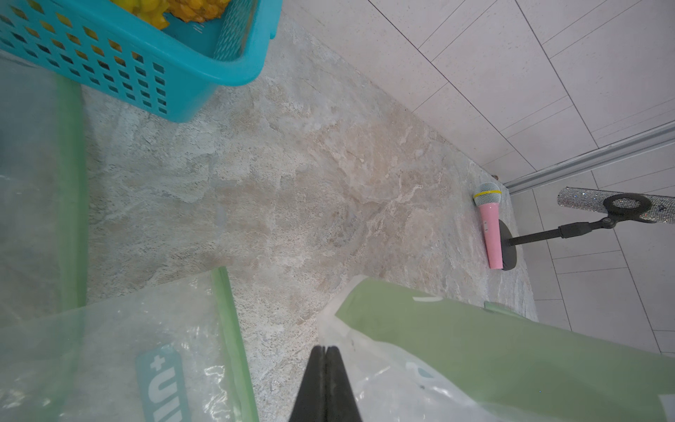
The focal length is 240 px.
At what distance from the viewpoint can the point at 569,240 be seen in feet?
2.009

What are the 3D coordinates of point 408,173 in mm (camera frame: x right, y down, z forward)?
(140, -78, 410)

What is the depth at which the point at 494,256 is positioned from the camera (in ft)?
1.615

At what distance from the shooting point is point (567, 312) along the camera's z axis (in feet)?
1.918

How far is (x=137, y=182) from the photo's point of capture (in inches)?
7.17

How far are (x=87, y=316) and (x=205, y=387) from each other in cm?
8.5

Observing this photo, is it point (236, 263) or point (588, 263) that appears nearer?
point (236, 263)

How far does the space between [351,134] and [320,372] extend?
1.045 feet

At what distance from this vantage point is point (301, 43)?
1.089ft

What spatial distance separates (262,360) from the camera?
20.0cm

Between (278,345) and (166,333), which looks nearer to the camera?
(166,333)

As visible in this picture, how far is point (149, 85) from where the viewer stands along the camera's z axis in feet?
0.517

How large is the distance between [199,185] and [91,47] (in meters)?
0.099

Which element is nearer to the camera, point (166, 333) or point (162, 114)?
point (166, 333)

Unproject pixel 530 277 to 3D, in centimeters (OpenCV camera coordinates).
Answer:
(56.9, 14.7, 65.8)

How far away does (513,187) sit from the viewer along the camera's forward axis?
0.715 metres

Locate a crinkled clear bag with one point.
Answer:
[204,365]

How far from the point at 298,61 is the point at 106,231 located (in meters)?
0.284
